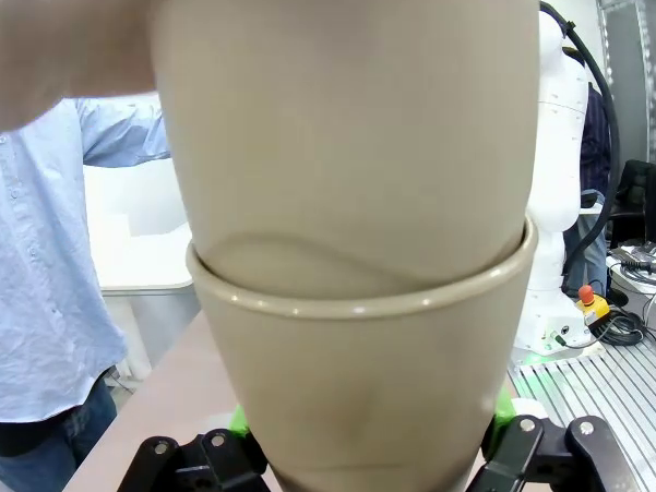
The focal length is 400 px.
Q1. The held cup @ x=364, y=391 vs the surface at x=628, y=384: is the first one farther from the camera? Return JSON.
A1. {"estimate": false}

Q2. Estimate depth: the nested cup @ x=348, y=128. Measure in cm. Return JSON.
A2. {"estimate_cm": 5.3}

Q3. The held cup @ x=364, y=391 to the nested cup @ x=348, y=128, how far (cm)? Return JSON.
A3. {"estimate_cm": 4.7}

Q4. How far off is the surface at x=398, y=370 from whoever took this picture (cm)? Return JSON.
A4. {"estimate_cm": 6.9}

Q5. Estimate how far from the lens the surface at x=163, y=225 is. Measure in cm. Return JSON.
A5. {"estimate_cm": 232.5}

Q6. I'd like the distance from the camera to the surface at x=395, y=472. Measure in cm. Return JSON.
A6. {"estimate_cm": 8.4}

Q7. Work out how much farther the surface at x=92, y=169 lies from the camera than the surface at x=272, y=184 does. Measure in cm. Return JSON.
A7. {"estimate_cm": 162.0}

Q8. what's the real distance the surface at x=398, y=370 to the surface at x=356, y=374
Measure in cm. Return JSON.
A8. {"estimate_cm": 0.8}

